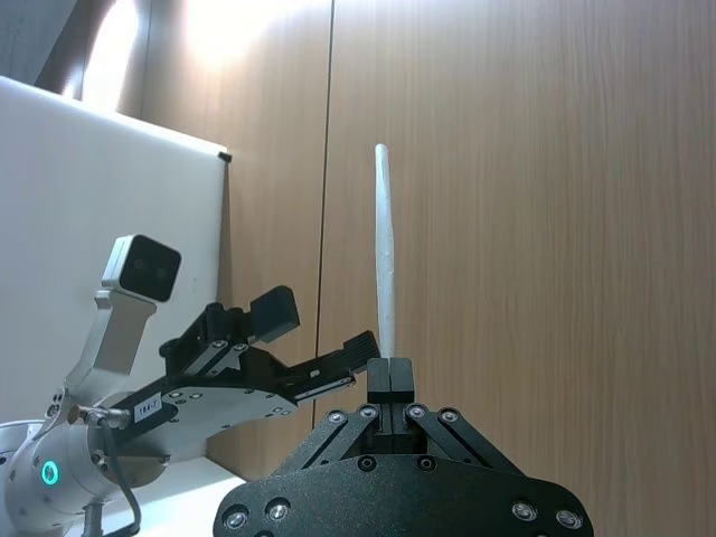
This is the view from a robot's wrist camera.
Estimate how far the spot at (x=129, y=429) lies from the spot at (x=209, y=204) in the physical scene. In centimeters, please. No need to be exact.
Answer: 79
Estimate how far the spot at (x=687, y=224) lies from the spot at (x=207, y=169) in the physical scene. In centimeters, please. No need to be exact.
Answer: 87
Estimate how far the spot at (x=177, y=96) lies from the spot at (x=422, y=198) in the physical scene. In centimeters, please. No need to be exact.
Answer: 98
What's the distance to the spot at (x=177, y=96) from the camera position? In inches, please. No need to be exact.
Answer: 49
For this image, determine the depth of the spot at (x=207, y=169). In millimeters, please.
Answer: 958
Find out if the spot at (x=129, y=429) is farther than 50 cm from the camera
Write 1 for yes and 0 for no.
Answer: 0
